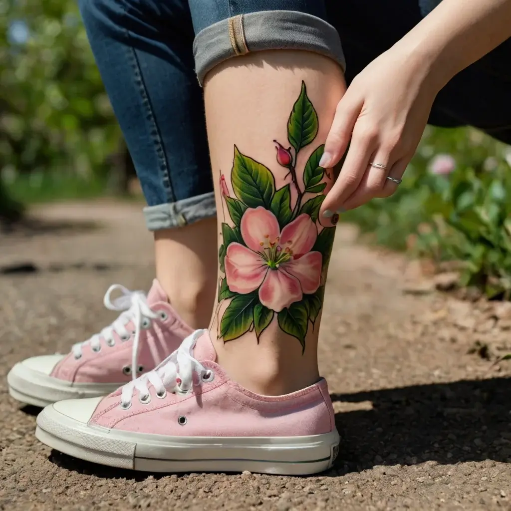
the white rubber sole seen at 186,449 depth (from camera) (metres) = 0.886
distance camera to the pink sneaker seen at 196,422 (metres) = 0.890
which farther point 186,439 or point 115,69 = point 115,69
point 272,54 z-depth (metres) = 0.842
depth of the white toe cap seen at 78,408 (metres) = 0.919
